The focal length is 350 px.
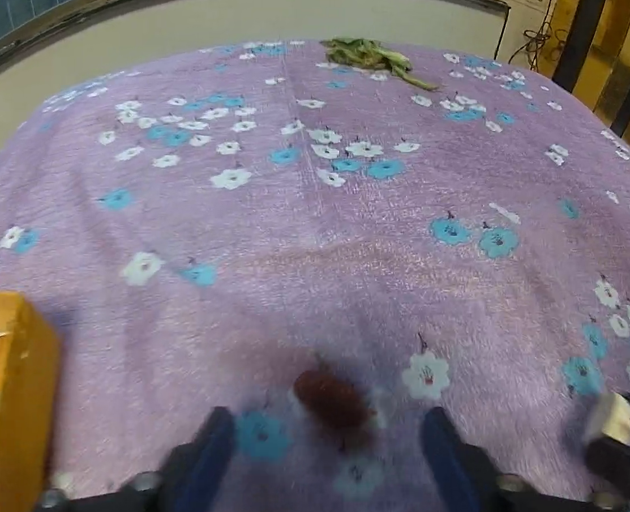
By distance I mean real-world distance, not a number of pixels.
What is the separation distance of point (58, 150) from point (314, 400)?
34.3cm

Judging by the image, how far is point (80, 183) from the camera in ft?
0.76

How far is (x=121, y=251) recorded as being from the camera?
0.602ft

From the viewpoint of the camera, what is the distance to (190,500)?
0.212ft

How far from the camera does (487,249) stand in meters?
0.19

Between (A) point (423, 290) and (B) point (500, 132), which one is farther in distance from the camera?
(B) point (500, 132)

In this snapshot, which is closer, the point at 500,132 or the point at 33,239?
the point at 33,239

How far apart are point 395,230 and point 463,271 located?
45 mm

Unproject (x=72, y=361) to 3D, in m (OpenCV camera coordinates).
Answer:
(-0.124, 0.047, 0.139)

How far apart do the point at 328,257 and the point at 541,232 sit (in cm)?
15.1

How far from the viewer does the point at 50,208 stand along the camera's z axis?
21.7 cm

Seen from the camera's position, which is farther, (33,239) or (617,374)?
(33,239)

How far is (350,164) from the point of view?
0.777ft

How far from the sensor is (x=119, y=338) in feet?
0.49

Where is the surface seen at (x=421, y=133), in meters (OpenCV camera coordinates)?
(0.089, -0.107, 0.275)

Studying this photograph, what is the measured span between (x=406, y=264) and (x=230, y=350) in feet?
0.32

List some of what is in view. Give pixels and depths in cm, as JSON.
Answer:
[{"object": "dark red date", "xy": [335, 407], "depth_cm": 11.7}, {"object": "chunk", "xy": [613, 418], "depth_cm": 9.0}, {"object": "yellow tray", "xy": [30, 362], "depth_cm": 11.3}]

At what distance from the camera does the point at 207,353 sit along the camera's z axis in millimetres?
144
